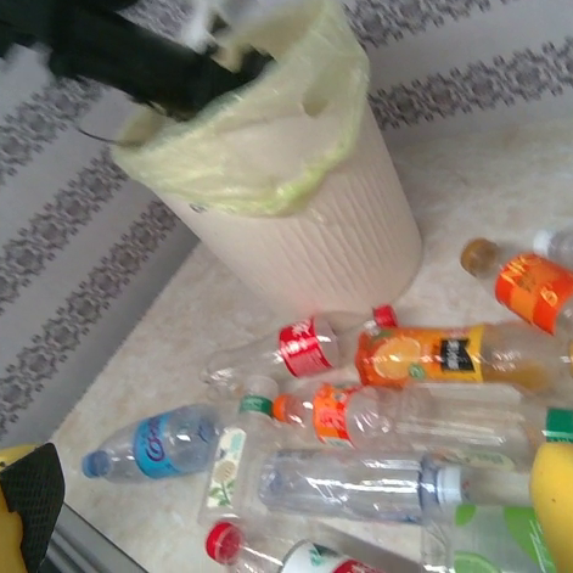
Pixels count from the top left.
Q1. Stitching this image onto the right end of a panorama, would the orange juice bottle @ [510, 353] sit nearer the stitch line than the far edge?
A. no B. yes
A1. A. no

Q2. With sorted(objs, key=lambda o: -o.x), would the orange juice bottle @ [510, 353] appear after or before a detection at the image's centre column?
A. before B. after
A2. A. before

